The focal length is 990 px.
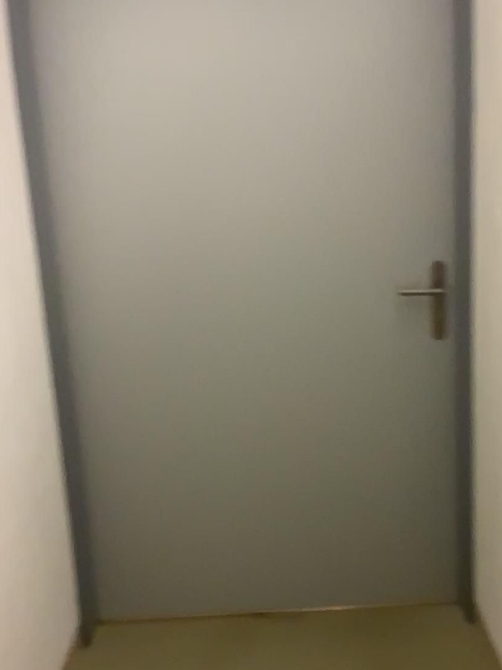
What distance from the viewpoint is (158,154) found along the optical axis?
2804 millimetres

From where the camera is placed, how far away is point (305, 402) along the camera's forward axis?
294 cm

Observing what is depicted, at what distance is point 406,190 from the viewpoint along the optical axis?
2.80 metres

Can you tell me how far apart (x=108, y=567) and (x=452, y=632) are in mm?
1072

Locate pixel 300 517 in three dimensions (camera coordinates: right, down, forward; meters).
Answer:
(0.15, 0.56, 3.02)

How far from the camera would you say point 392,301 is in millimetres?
2867

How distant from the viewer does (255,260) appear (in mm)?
2856

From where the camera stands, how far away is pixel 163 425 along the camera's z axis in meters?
2.97

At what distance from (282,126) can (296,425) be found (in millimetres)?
870

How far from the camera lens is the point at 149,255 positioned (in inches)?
113

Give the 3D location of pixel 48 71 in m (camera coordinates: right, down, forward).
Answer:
(-0.55, -0.72, 2.77)

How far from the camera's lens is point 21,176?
2707mm

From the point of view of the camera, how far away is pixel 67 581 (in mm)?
2838

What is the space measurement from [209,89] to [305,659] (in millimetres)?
1628

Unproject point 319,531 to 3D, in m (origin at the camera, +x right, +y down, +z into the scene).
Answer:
(0.21, 0.61, 3.03)
